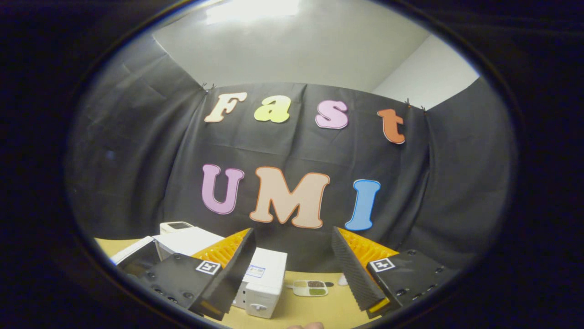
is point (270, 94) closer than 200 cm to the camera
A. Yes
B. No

A

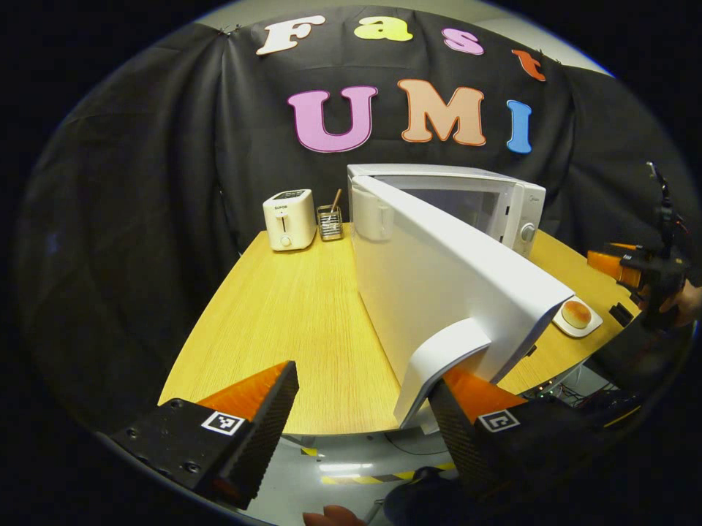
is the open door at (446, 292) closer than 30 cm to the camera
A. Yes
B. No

A

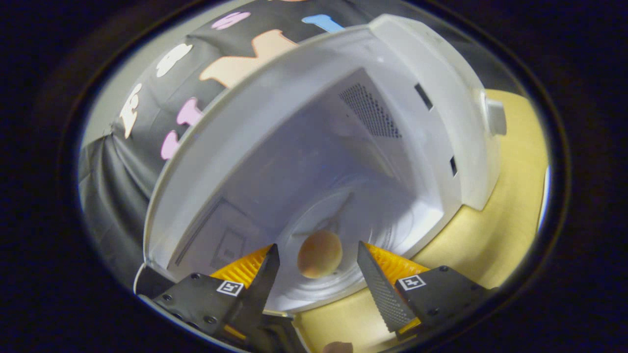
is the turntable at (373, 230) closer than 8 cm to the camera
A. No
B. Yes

A

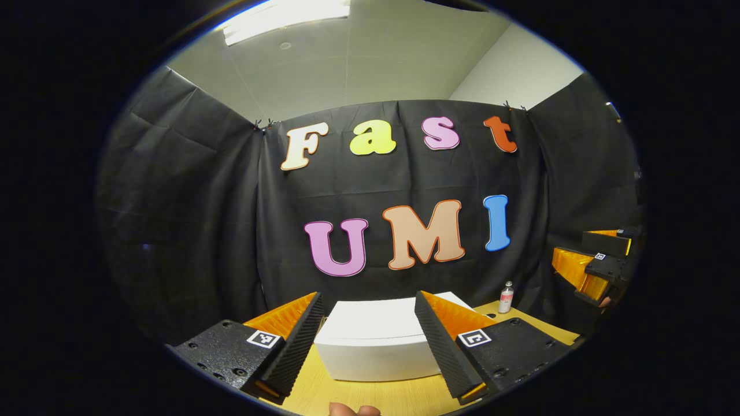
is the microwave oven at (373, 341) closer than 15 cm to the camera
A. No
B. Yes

A

